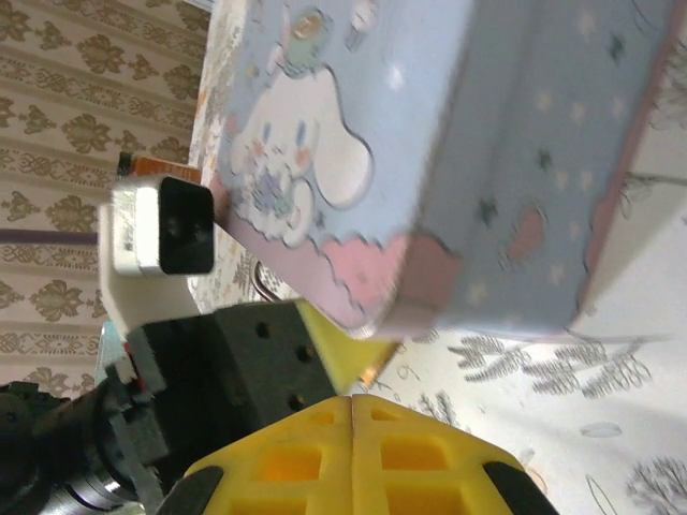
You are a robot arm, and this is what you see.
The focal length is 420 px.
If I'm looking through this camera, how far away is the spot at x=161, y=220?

16.9 cm

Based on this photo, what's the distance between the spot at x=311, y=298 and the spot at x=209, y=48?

72.4 cm

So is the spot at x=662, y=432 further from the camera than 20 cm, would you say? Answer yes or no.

no

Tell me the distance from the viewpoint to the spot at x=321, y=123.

12.5 cm

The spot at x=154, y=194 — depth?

16.8 cm

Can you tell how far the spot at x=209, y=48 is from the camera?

70.0 cm

